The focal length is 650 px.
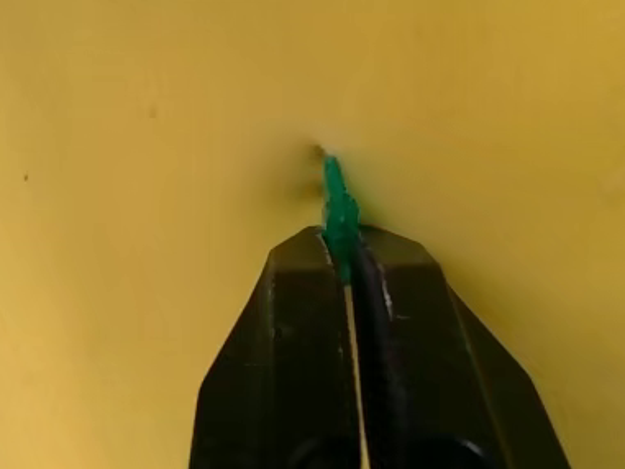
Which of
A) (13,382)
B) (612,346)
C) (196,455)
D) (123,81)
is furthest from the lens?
(13,382)

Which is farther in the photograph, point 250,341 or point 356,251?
point 356,251

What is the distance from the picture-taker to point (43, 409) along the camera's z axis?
5.55 inches

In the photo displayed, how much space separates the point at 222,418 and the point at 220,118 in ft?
0.171

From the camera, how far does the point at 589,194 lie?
0.080 meters

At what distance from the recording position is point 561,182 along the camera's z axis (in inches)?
3.18

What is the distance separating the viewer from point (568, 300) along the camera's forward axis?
0.274 ft

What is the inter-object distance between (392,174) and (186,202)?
0.121 feet

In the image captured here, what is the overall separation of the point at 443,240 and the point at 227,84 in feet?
0.132

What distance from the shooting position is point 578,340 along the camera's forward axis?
0.084 metres

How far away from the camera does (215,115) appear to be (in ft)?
0.332

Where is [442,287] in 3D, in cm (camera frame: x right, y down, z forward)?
(1.6, 0.6, 8.0)

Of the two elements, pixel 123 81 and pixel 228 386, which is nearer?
pixel 228 386

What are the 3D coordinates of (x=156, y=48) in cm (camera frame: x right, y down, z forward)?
(-2.5, -3.0, 10.3)

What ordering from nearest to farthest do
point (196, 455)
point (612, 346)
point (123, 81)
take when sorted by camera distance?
1. point (196, 455)
2. point (612, 346)
3. point (123, 81)

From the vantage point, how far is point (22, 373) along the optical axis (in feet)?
0.465

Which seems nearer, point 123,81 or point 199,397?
point 199,397

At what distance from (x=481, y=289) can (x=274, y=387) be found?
0.036 meters

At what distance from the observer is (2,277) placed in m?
0.138

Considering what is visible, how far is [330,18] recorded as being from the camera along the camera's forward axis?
8.8 cm

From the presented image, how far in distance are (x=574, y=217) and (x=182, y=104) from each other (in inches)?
2.40

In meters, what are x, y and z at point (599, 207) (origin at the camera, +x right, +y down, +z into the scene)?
(0.035, -0.003, 0.080)

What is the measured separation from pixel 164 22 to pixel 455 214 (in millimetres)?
54
